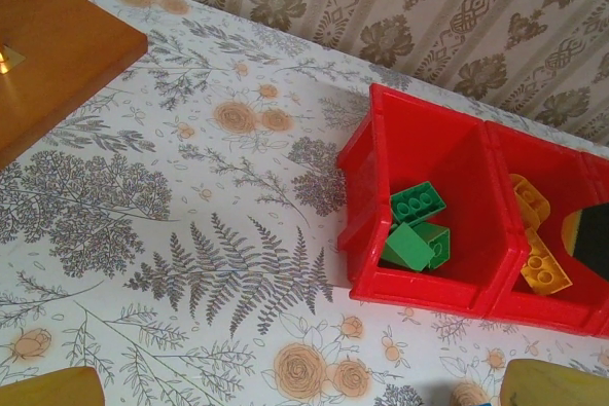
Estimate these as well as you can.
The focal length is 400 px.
If the green lego at 405,249 were moved farther out on its current side of the gripper, which way would it go in the image, left or right?
[A] right
[B] left
Answer:
A
Measuring sideways from the orange-brown board at 76,46, which edge of the frame, left or right, could a ruler reach only in the longest distance?
[A] left
[B] right
Answer:
B
Measuring the gap starting at the green lego at 405,249 and ending at the gripper, which direction would the ruler point, from the camera's view, right or left?
[A] right
[B] left
Answer:
B
From the point of view of a person staring straight into this camera, is the red tray at 412,141 toward their left or right?
[A] left
[B] right
Answer:
A
If the right side of the image is trimmed away right up to the gripper, is the green brick at 415,205 removed?
[A] no
[B] yes
Answer:
B
